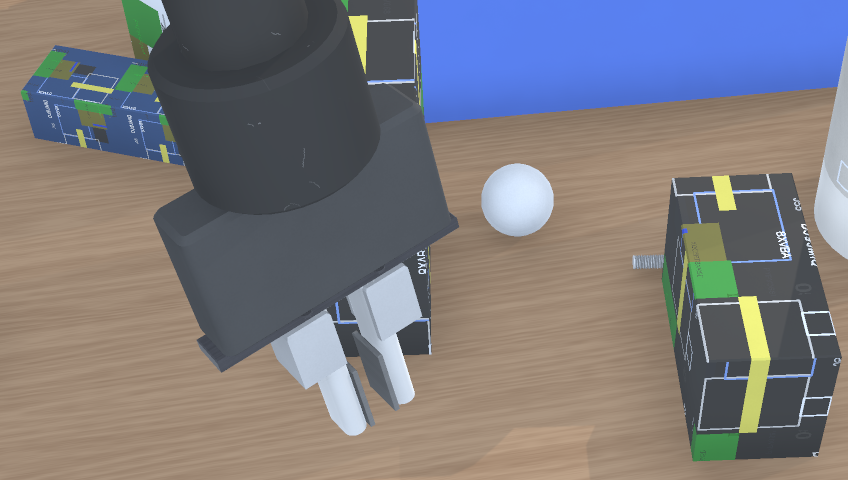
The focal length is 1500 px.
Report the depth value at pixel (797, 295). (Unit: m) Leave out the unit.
0.693
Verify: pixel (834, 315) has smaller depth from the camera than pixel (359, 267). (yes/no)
no
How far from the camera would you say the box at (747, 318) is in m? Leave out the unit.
0.684
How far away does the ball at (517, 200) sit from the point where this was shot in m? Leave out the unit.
0.805
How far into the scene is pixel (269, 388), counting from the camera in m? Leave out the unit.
0.766
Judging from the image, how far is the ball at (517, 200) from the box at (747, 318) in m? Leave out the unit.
0.165
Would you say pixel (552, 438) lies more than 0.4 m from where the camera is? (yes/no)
yes
